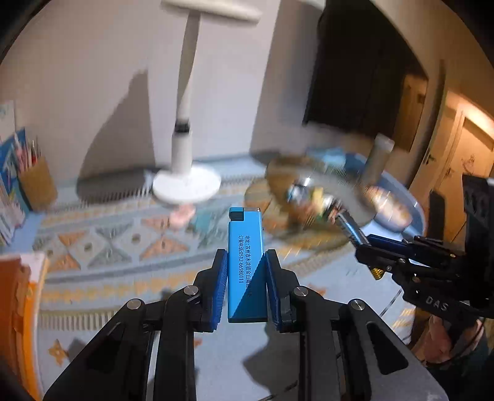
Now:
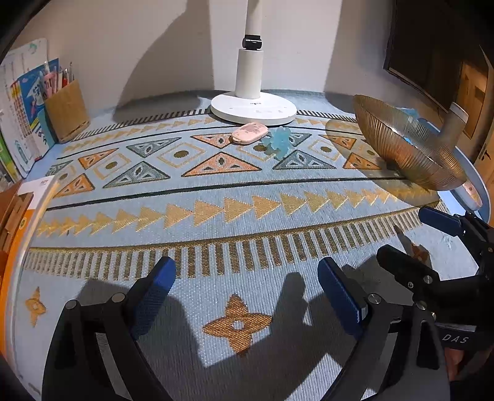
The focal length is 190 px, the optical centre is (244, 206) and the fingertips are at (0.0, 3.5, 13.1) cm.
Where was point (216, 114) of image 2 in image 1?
[157, 196]
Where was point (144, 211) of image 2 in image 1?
[120, 285]
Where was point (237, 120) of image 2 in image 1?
[173, 201]
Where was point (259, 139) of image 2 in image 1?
[189, 221]
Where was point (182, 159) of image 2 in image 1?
[137, 243]
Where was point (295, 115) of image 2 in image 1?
[219, 189]
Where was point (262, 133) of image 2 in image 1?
[191, 214]
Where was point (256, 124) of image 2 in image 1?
[187, 206]
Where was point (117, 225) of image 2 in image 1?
[104, 295]
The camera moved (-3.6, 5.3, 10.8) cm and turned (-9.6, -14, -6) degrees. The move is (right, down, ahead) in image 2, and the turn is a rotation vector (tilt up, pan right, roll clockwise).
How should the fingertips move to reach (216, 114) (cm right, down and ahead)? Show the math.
Match in image 1: (157, 196)
Lens distortion: too large to triangulate
Depth ~ 28.5 cm
Right of the camera ~ -4.6 cm
Down from the camera ~ -15.0 cm
From the fingertips = (right, down, depth) - fingertips = (-4.6, -15.0, 28.5) - (0.0, 3.5, 13.1) = (-4.6, -18.5, 15.4) cm
If I closed now, would that point be between the fingertips? no
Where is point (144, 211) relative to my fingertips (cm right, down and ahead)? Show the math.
Match in image 1: (120, 285)
Lens distortion: too large to triangulate
Depth ~ 15.9 cm
Right of the camera ~ -9.3 cm
Down from the camera ~ 0.5 cm
From the fingertips = (right, down, depth) - fingertips = (-9.3, 0.5, 15.9) - (0.0, 3.5, 13.1) = (-9.3, -3.0, 2.8) cm
If I closed now, would that point be between the fingertips? no
